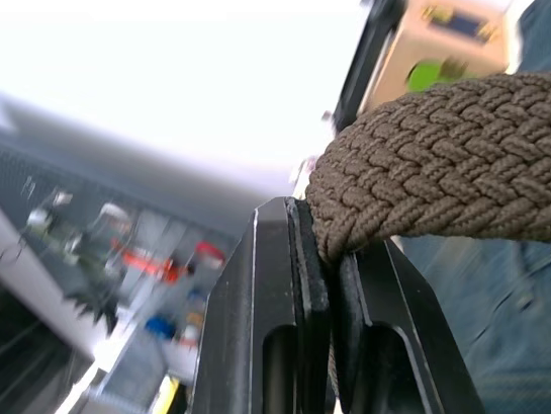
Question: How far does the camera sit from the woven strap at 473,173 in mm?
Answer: 61

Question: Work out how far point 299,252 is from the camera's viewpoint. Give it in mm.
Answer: 68

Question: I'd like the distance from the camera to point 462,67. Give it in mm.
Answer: 470

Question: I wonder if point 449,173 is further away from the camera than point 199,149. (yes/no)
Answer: No

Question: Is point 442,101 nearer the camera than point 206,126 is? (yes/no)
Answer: Yes

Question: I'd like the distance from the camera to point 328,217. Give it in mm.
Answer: 70

